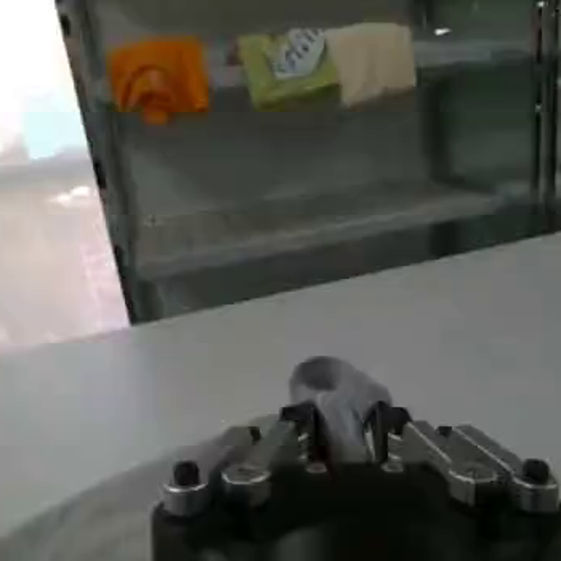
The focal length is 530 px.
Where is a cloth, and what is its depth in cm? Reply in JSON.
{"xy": [156, 69], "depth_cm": 100.6}
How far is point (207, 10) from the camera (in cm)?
137.6
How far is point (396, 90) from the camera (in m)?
1.176
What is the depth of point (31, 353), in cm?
56.1
